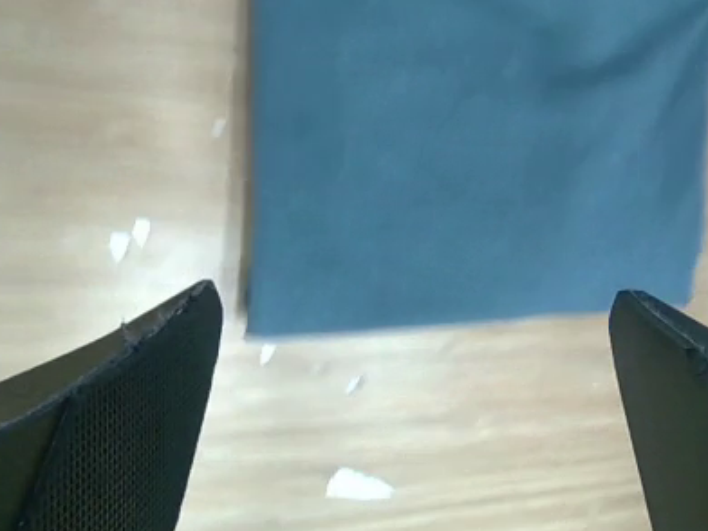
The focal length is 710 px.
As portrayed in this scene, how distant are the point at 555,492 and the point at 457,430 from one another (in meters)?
0.081

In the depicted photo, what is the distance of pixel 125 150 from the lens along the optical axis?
286 mm

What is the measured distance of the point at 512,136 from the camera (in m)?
0.307

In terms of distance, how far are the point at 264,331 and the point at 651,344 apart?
20.3 centimetres

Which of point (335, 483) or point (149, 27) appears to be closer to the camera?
point (149, 27)

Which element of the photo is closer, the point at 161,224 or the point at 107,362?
the point at 107,362

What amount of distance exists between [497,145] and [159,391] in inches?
8.72

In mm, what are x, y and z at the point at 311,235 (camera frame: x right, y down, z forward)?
(-17, -13, 298)

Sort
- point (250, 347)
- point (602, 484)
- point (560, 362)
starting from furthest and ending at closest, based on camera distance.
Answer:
1. point (602, 484)
2. point (560, 362)
3. point (250, 347)

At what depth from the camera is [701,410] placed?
9.9 centimetres

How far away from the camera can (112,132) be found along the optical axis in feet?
0.928

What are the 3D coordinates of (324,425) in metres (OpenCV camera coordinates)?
(-0.013, 0.075, 0.343)

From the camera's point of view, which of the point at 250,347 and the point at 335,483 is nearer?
the point at 250,347

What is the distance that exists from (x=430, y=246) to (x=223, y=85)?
0.112m

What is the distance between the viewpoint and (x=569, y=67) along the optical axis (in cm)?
30.6

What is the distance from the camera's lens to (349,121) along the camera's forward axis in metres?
0.284

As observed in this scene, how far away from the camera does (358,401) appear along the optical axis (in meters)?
0.346

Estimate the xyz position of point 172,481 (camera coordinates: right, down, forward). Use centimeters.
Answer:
(-3.0, 3.6, 12.7)

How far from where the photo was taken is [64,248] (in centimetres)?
28.8

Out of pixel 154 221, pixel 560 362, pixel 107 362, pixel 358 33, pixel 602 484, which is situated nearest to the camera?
pixel 107 362

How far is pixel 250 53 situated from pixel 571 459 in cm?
28.0

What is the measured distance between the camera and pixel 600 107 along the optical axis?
1.031 feet

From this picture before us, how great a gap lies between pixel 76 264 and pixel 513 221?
185 millimetres
